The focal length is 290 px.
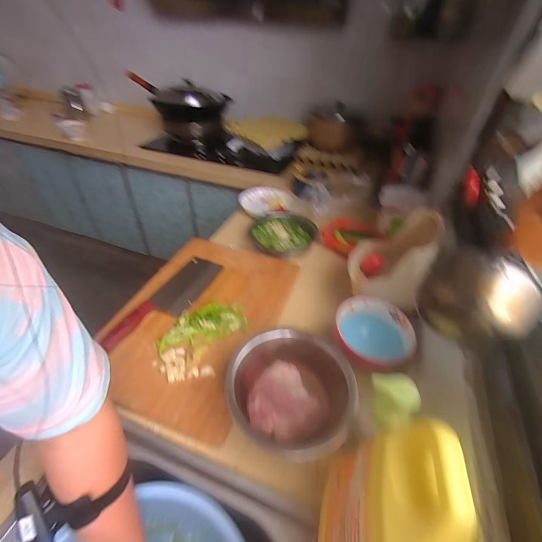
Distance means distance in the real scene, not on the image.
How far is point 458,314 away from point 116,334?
0.541m

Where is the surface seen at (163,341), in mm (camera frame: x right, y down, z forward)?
(-205, 134, 542)

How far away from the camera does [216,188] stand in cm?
134.6

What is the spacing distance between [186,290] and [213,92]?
1290 millimetres

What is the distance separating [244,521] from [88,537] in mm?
188

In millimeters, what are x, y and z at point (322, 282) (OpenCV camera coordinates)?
(137, 29, 752)

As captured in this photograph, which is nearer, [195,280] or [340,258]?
[195,280]

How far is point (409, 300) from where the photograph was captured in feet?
1.721

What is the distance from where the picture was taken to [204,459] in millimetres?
420

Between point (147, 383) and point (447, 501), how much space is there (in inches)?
17.25

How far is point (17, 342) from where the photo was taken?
0.704 feet

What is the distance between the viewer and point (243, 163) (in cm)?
142.3

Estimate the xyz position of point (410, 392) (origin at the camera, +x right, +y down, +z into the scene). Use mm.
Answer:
(161, 141, 330)

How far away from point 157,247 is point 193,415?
5.047ft

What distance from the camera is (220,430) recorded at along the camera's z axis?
43.5cm

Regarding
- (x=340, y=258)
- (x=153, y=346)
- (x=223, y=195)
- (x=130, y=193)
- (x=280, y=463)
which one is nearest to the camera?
(x=280, y=463)

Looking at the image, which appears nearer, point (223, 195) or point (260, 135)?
point (223, 195)

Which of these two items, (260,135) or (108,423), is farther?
(260,135)

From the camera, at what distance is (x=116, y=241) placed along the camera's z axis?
6.211 ft

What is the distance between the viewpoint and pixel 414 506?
225mm

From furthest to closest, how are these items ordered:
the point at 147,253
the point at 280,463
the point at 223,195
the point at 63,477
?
the point at 147,253 → the point at 223,195 → the point at 280,463 → the point at 63,477

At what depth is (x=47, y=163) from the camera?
1.594m

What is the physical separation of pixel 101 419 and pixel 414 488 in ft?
1.120
